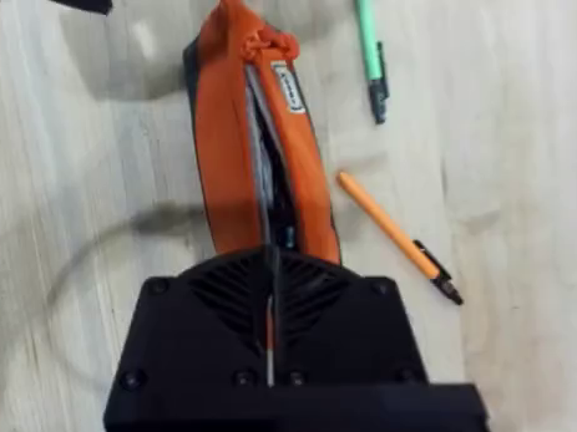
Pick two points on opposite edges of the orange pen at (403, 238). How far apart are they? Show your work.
True span ~ 14.6 cm
Opposite edges: (341, 172), (463, 302)
Span in pixels = sqrt((463 - 341)**2 + (302 - 172)**2) = 178 px
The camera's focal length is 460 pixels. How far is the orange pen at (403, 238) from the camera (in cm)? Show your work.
Depth = focal length * true span / span in pixels = 460 * 14.6 / 178 = 37.7 cm
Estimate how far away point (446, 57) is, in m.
0.362
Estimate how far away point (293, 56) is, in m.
0.268
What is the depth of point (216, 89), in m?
0.283
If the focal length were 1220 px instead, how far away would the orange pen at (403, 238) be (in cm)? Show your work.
Depth = focal length * true span / span in pixels = 1220 * 14.6 / 178 = 100.1 cm
